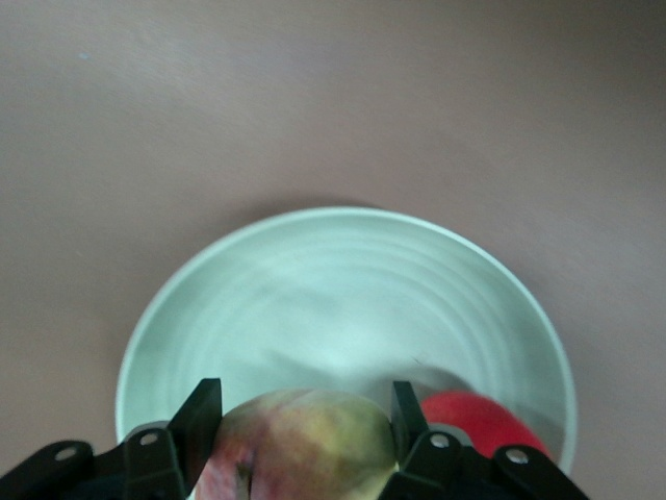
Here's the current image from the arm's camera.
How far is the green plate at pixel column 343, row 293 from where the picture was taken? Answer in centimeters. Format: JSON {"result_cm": 21.0}
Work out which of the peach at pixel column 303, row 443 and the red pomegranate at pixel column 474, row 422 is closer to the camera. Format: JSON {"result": "peach"}
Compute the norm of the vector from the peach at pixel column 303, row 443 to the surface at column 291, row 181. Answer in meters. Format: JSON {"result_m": 0.123}
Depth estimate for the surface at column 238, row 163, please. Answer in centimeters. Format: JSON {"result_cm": 20.3}
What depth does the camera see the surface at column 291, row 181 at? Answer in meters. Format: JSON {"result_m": 0.205}
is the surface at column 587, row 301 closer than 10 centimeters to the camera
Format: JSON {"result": false}
